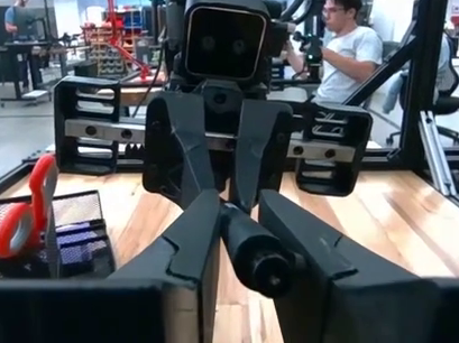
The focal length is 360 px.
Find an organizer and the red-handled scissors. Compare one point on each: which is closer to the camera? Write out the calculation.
Organizer: pixel (75, 256), depth ≈ 40.9 cm
Red-handled scissors: pixel (23, 224), depth ≈ 26.3 cm
Depths: 26.3 < 40.9
Closer to the camera: red-handled scissors
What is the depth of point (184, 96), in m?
0.192
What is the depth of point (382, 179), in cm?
62.6
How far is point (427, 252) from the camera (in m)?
0.421
